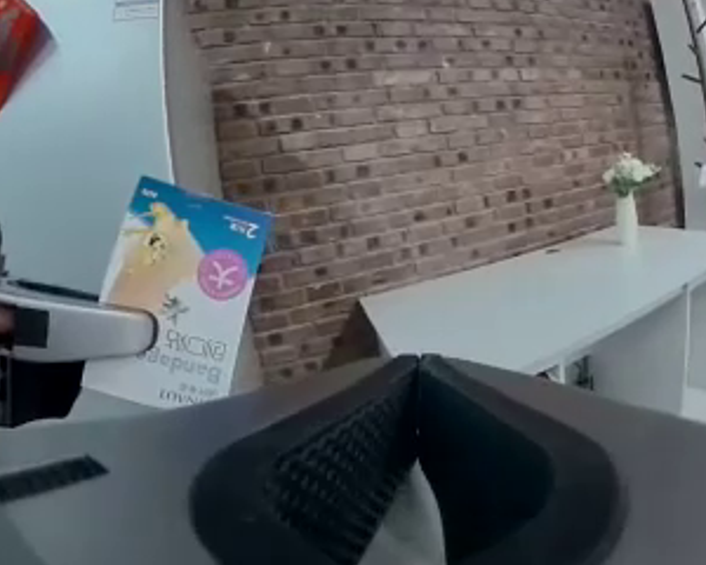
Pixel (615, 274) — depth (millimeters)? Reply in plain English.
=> The camera is separated from pixel (615, 274) by 838 mm.
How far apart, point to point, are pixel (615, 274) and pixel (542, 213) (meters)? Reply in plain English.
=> A straight line from pixel (615, 274) to pixel (542, 213) would be 0.460 m long.
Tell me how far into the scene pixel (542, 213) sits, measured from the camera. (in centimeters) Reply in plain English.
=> From the lens, pixel (542, 213) is about 122.1 cm away.
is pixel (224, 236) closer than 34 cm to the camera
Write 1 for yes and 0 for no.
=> 1
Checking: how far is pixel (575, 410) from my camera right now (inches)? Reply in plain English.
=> Looking through the camera, pixel (575, 410) is about 2.7 in away.
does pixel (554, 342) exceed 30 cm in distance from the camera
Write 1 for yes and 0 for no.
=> 1
